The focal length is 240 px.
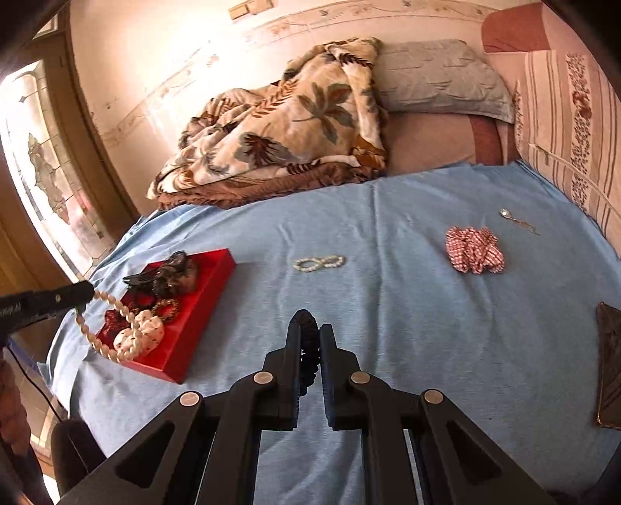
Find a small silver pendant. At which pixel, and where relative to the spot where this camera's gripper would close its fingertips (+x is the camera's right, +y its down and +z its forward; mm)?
[507, 214], offset (338, -129, 160)

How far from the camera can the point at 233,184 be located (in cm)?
61.9

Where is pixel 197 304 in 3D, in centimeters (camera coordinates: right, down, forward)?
(-15.0, 4.9, 30.4)

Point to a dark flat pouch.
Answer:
(609,361)

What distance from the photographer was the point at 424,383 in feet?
0.584

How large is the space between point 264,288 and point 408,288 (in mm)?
199

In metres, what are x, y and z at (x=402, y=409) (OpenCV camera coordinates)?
(0.032, 0.047, 0.065)

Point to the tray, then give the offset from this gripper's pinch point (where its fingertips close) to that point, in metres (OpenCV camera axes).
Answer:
[198,311], offset (-0.150, 0.022, 0.174)

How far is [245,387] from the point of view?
7.0 centimetres

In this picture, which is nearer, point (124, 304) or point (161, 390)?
point (161, 390)

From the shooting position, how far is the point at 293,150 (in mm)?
509

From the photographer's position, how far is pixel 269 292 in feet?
1.097

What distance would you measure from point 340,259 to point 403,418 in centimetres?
28.8

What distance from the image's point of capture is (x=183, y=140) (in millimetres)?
773

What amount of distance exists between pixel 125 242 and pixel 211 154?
45.1 cm

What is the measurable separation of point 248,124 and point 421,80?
0.444 m

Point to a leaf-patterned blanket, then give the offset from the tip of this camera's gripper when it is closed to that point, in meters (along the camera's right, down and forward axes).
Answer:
(280, 132), offset (-0.062, -0.355, 0.361)

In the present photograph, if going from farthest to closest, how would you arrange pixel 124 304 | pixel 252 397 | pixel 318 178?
pixel 318 178, pixel 124 304, pixel 252 397

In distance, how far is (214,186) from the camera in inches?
25.77

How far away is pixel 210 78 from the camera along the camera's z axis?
67.3 cm

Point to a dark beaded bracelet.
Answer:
(307, 350)

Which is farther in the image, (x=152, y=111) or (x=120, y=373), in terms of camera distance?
(x=152, y=111)

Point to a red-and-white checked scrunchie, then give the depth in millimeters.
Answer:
[476, 249], 235 millimeters
